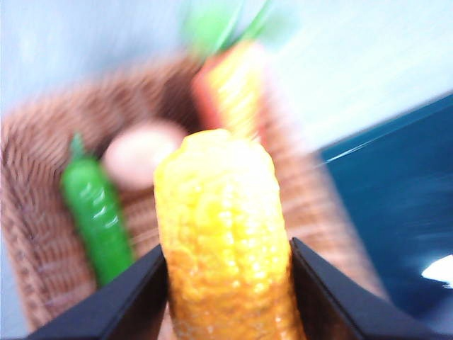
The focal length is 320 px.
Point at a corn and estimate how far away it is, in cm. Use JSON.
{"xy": [223, 234], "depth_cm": 9.1}
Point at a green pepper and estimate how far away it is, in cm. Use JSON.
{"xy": [95, 212], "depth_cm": 21.9}
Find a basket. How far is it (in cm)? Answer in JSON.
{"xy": [43, 212], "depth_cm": 21.3}
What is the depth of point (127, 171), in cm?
22.6
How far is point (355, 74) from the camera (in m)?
0.313
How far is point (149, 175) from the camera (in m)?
0.229
